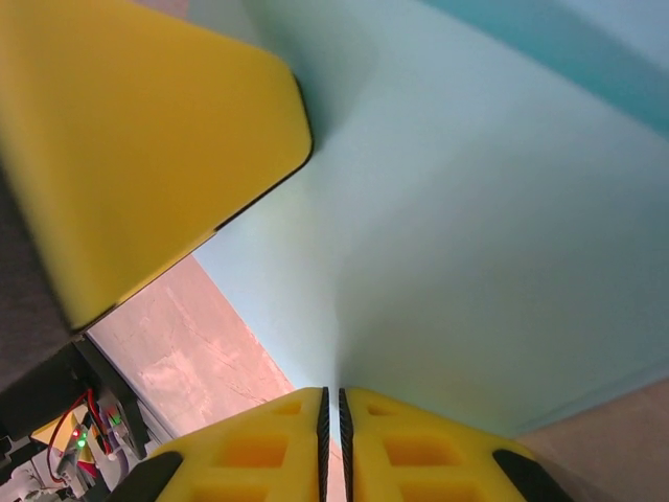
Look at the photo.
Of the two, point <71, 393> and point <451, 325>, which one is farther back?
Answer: point <71, 393>
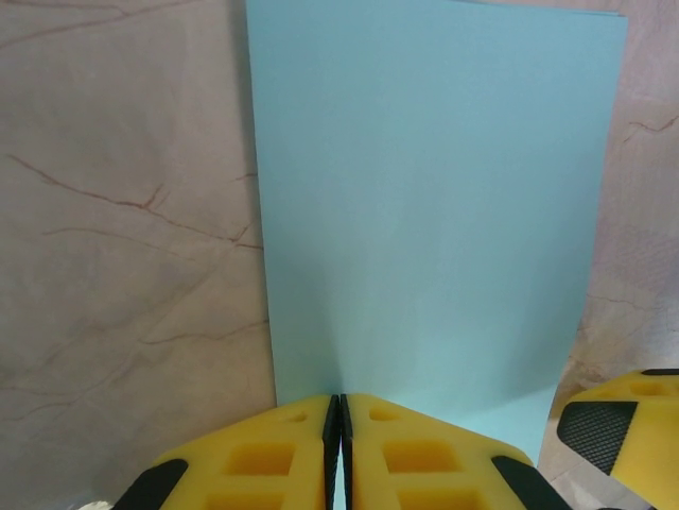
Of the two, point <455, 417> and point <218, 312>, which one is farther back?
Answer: point <455, 417>
